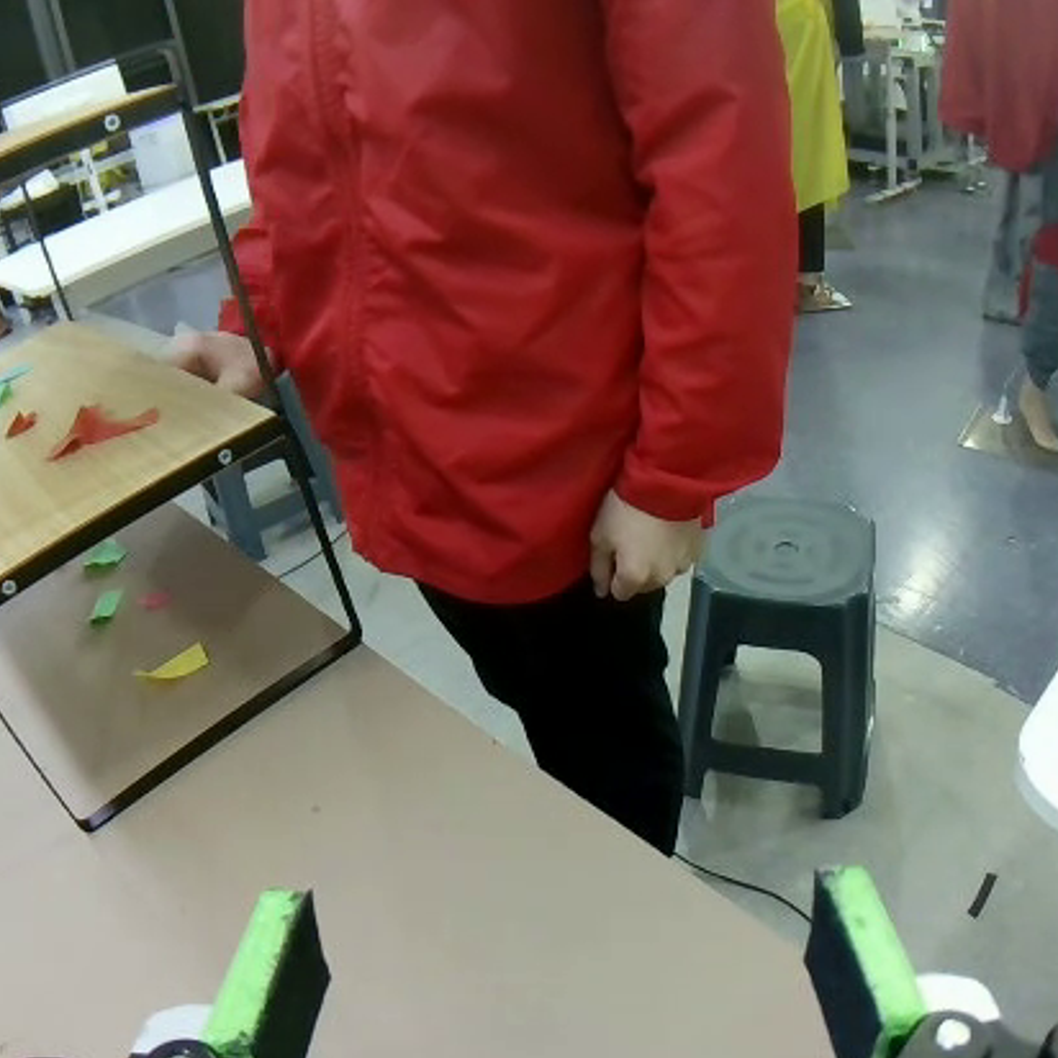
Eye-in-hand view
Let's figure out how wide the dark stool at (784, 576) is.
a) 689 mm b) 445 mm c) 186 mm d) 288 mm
d) 288 mm

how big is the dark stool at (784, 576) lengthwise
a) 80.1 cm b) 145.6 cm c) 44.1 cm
c) 44.1 cm

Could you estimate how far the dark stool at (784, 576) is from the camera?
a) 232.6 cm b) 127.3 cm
b) 127.3 cm

